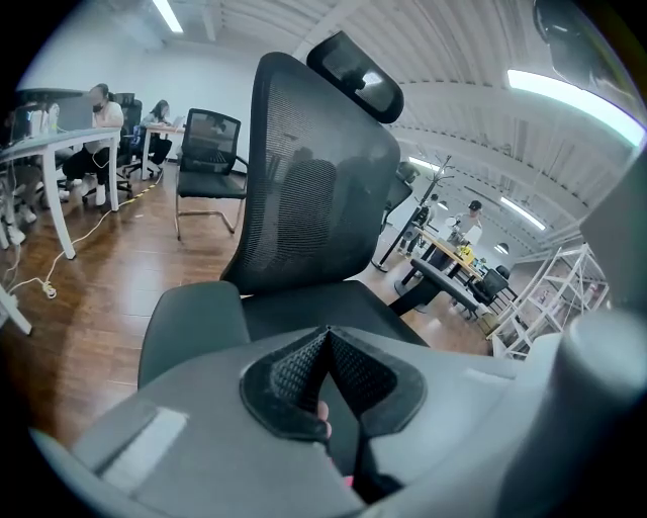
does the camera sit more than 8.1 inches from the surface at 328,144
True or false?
True
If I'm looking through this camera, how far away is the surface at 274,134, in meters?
0.222 meters
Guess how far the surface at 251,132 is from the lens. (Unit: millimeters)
206 millimeters
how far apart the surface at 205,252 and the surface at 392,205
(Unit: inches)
69.3 inches
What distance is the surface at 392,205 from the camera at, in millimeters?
1524 millimeters
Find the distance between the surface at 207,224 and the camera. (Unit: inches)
45.8 inches
